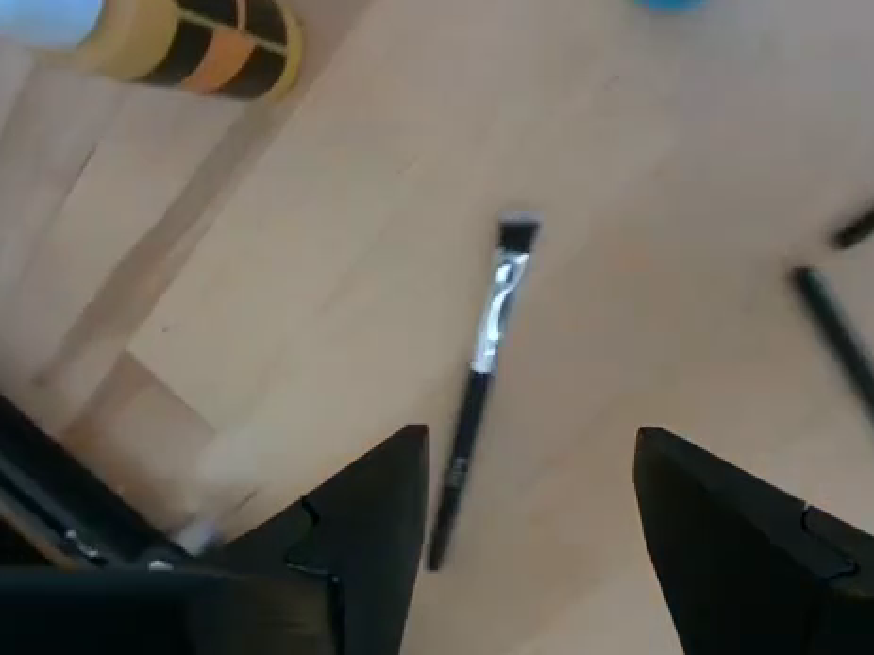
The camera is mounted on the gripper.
Q1. If the small yellow paint bottle at column 218, row 48 is pushed straight away from the white cap at column 55, row 29, which way does the small yellow paint bottle at column 218, row 48 slide in the image, right or left?
A1. right

Q2. With a barrier placed midway between the white cap at column 55, row 29 and the small yellow paint bottle at column 218, row 48, which side of it in the image, left or right, would the arm reach to grab the white cap at column 55, row 29?
A2. left

